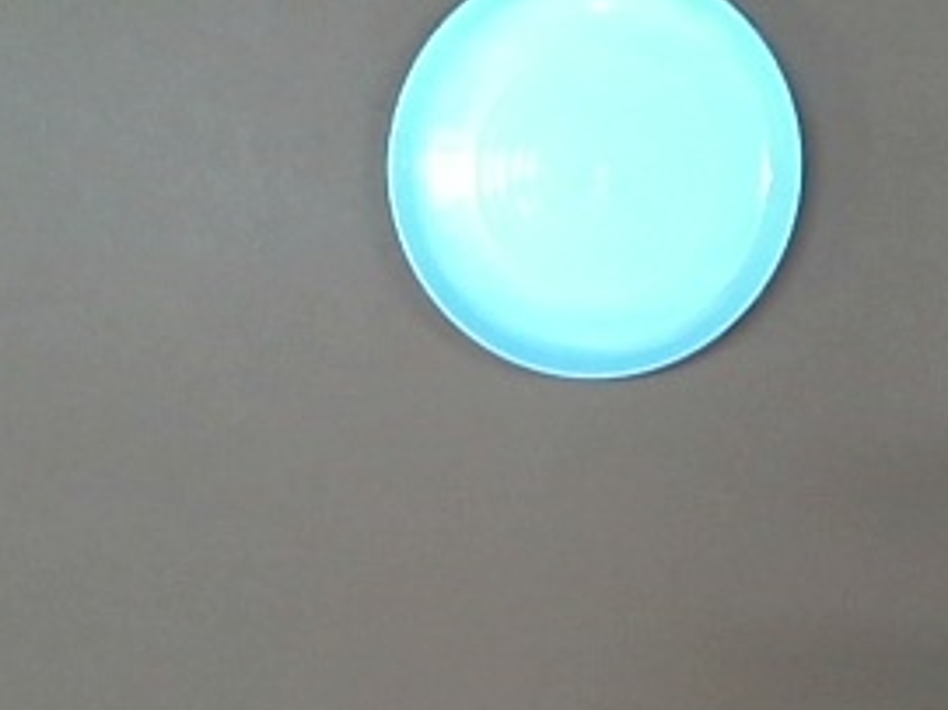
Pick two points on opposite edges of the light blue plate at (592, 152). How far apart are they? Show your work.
Physical size ≈ 18.4 cm
Edge pixels: (390, 166), (799, 166)
Size in the image = 799 − 390 = 409 px
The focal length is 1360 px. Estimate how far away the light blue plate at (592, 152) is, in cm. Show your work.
Distance = focal length × physical size ÷ size in the image = 1360 × 18.4 ÷ 409 = 61.2 cm
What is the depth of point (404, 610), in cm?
66.4
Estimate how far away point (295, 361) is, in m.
0.646
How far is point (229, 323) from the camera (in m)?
0.644
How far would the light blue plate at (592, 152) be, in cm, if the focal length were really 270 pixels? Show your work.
Distance = focal length × physical size ÷ size in the image = 270 × 18.4 ÷ 409 = 12.1 cm
